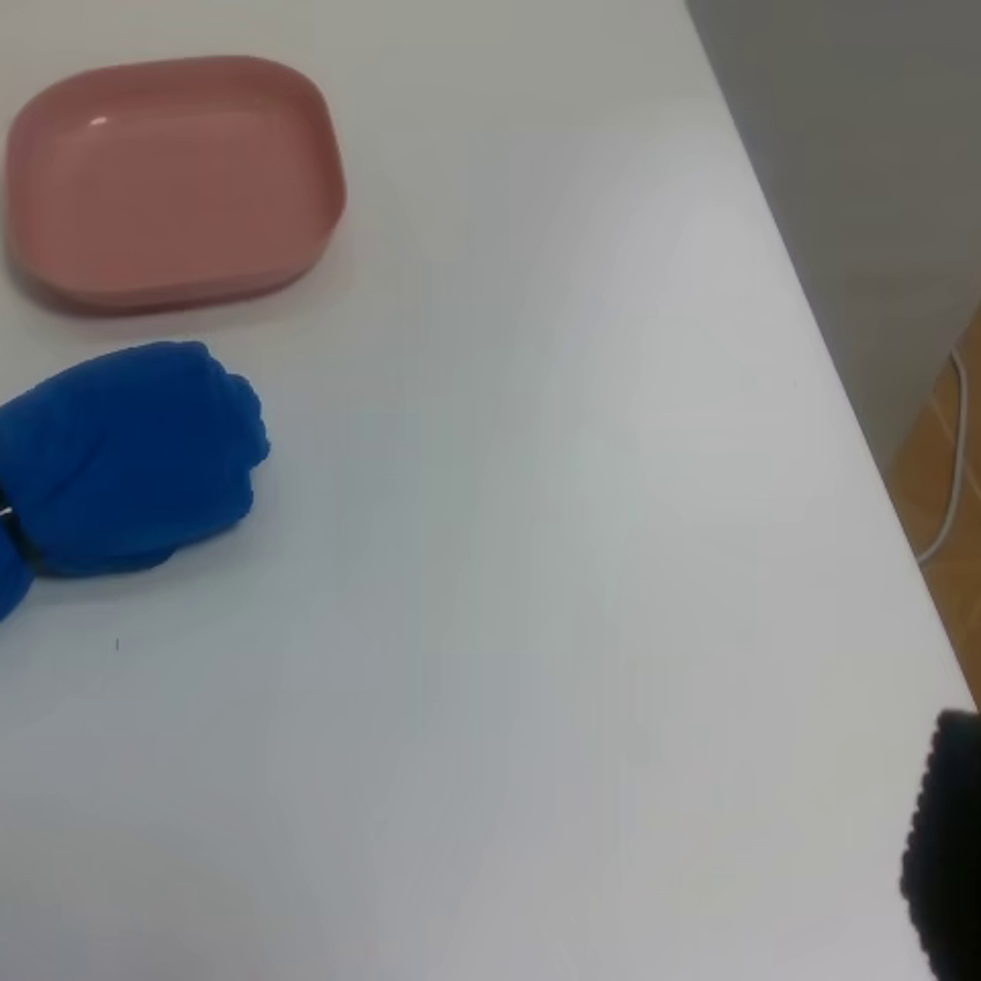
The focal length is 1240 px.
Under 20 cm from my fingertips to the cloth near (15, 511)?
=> No.
